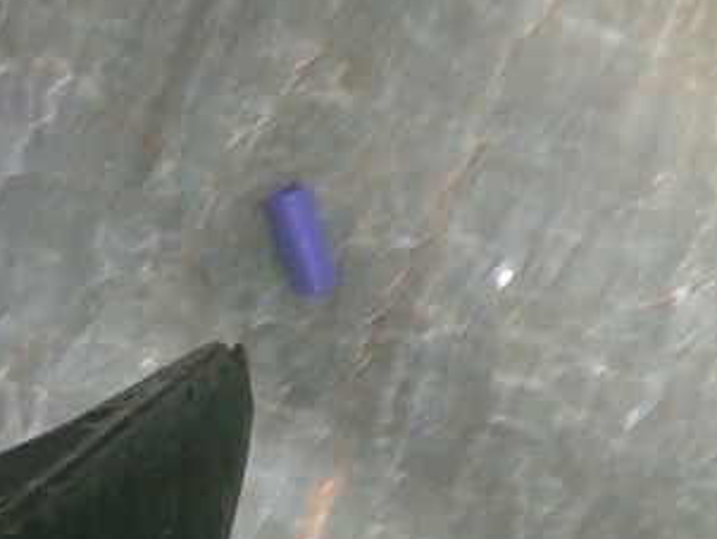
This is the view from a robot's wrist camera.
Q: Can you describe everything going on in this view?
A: A slightly blurry view shows a mottled grey surface with brownish, stone-like veins. A small purple cylindrical piece lies near the middle, with a tiny bright white speck off to its right. A dark, wedge-shaped gripper finger reaches in from the lower left.
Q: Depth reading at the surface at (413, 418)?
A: Around 32.3 centimetres.
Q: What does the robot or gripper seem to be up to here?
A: It may be about to pick something up off the surface, though nothing is being held in view and a single image can't confirm it.
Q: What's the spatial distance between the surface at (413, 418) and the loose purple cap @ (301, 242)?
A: It's about 6.6 centimetres.
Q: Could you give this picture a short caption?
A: A small purple cylinder lies on a grey, stone-like surface near a dark gripper tip.
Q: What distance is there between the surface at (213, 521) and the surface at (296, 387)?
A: They're about 17.8 centimetres apart.
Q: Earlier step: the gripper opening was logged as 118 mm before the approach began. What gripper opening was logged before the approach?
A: The gripper opening was logged as 118 mm.
